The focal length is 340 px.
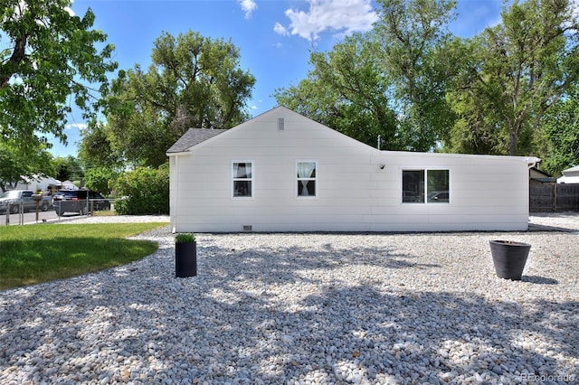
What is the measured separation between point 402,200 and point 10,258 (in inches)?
422

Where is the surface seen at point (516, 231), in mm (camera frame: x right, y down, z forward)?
(7661, 1330, 11594)

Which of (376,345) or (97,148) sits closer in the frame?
(376,345)

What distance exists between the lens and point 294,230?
1170 cm

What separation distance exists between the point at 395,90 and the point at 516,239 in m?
13.7

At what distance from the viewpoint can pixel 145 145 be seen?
25031 millimetres

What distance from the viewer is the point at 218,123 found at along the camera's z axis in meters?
28.8

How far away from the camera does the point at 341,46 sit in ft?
71.6

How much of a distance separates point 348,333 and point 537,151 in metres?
41.6

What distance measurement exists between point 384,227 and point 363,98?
1160 centimetres

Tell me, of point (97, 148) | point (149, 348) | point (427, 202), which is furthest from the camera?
point (97, 148)

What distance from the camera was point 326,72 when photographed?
21.8 m

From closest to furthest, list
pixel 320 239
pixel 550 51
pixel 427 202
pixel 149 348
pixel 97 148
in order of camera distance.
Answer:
1. pixel 149 348
2. pixel 320 239
3. pixel 427 202
4. pixel 550 51
5. pixel 97 148

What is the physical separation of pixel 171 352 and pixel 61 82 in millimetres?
7978

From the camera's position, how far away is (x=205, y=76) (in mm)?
29594

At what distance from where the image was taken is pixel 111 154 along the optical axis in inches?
1028

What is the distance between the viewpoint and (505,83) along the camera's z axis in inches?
914

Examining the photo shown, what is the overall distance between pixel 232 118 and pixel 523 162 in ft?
72.1

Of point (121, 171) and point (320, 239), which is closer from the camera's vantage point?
point (320, 239)

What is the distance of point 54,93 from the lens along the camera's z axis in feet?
27.5

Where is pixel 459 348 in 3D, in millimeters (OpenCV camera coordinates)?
(1568, 1442, 3170)

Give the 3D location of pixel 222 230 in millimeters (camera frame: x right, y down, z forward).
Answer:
(-2275, 1267, 11578)

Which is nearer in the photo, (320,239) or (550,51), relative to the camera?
(320,239)
